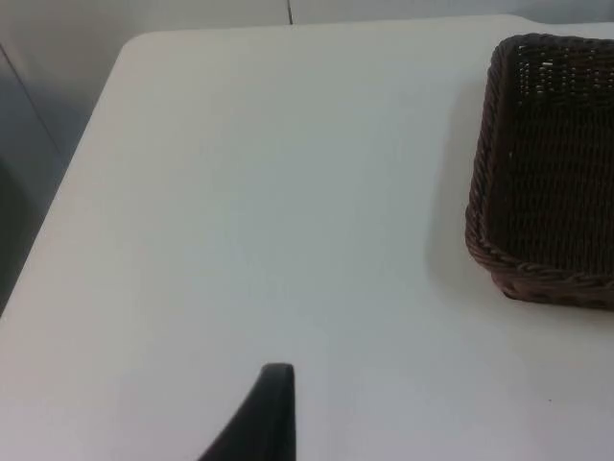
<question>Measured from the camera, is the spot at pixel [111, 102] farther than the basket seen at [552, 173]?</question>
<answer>Yes.</answer>
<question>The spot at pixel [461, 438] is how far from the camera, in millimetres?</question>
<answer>Roughly 398 mm from the viewpoint.</answer>
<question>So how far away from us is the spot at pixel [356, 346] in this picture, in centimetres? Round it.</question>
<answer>Its depth is about 45 cm.</answer>
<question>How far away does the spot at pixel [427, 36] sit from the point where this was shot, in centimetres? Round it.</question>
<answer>The depth is 71 cm.</answer>
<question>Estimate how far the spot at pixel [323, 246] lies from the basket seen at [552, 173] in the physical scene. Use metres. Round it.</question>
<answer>Straight line: 0.22 m.</answer>
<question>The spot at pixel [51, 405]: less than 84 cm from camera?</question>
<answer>Yes.</answer>
